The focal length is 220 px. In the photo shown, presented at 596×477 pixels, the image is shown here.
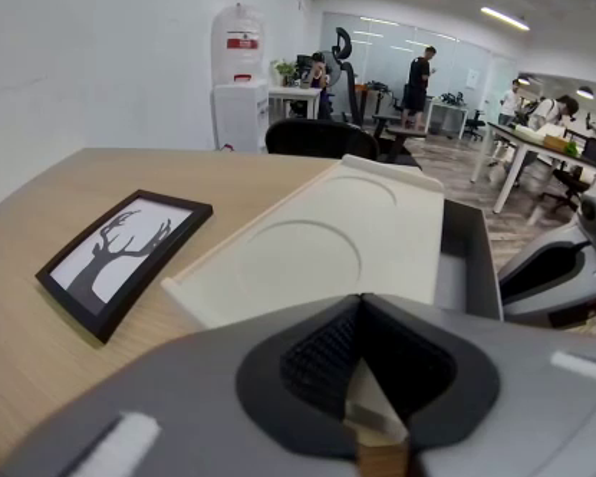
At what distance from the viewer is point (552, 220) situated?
125.3 centimetres

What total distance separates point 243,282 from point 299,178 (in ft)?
0.923

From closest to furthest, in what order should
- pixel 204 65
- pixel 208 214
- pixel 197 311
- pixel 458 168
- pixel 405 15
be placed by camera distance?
1. pixel 197 311
2. pixel 208 214
3. pixel 204 65
4. pixel 458 168
5. pixel 405 15

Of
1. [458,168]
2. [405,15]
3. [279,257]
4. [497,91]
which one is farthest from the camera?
[497,91]

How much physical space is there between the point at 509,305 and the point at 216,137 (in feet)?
5.062

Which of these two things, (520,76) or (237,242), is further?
(520,76)

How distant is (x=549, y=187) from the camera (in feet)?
5.549

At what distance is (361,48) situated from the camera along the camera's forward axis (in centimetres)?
305.0

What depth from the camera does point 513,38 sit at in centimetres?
174.1

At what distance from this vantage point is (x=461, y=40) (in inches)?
89.93

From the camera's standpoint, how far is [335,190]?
0.211m

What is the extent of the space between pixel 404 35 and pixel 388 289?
497.6cm

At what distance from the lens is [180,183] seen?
0.361 metres

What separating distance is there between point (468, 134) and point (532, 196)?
260.2 centimetres

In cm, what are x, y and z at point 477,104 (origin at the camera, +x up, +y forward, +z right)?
(276.1, 295.2, 372.2)

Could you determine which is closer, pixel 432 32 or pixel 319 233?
pixel 319 233

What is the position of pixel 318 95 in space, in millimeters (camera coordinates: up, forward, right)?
(1471, 1932, 150)

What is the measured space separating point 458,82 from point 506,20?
1840mm

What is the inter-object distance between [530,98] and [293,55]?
3.902 metres

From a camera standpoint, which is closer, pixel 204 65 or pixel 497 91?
pixel 204 65

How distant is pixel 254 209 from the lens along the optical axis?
1.009ft

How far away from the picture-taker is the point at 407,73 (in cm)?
310.4

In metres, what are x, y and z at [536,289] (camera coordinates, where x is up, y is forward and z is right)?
(-0.050, 0.101, 0.168)
